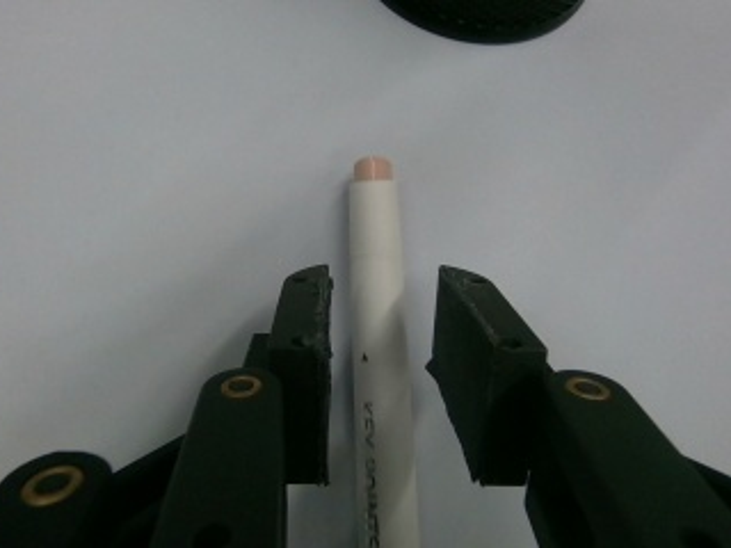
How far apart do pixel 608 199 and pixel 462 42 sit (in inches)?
2.67

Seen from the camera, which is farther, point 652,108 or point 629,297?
point 652,108

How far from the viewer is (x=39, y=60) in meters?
0.145

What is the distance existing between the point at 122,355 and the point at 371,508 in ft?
0.235

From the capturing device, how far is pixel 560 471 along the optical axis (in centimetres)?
6.6

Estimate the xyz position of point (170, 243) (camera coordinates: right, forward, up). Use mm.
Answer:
(-52, 129, 8)

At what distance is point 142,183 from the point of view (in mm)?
134

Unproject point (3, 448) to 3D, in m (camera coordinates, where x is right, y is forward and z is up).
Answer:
(-0.083, 0.109, -0.040)

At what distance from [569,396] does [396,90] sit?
0.369ft

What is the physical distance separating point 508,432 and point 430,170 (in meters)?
0.087

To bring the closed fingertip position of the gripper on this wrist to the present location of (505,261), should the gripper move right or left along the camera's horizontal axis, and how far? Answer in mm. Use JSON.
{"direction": "right", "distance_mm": 34}

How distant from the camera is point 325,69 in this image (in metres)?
0.153

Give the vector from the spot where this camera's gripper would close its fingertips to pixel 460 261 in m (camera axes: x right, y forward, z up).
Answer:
(0.022, 0.022, 0.011)

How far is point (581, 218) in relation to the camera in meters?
0.144

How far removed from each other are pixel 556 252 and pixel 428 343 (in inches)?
1.81

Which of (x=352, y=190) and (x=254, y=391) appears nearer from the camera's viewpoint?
(x=254, y=391)

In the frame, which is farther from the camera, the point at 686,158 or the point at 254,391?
the point at 686,158

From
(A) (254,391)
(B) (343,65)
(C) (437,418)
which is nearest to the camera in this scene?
(A) (254,391)

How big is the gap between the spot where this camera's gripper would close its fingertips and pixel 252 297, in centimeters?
3.5

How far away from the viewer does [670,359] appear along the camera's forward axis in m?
0.133

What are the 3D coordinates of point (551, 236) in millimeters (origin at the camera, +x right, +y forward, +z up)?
(52, 141, 11)

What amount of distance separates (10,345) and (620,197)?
0.169 metres

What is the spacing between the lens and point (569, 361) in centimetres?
13.0

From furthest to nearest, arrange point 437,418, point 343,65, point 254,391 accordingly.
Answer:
point 343,65
point 437,418
point 254,391

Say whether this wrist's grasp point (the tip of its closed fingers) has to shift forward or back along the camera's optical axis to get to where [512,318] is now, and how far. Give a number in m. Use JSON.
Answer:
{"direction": "back", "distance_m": 0.033}

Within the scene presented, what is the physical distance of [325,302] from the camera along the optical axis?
0.089m

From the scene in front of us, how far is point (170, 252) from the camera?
128 mm
